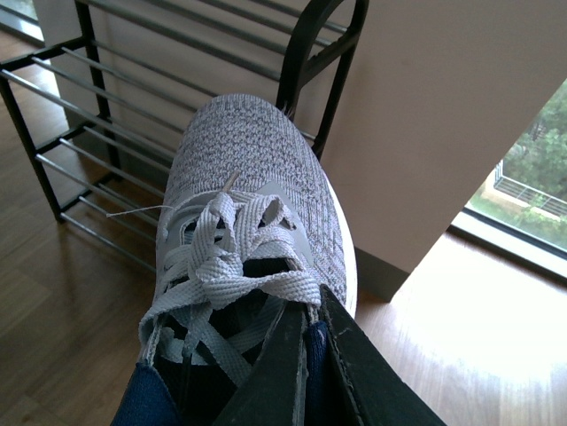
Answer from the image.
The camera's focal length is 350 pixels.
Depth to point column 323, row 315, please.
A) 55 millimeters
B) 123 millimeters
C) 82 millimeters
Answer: C) 82 millimeters
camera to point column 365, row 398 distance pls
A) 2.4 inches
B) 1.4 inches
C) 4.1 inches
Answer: A) 2.4 inches
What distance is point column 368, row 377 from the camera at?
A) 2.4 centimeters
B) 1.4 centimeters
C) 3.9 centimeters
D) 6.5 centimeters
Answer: D) 6.5 centimeters
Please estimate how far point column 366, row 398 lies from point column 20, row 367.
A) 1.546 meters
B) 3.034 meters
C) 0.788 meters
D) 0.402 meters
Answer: C) 0.788 meters
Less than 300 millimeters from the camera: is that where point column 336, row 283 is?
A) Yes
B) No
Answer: A) Yes
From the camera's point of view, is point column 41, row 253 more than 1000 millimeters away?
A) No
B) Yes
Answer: A) No
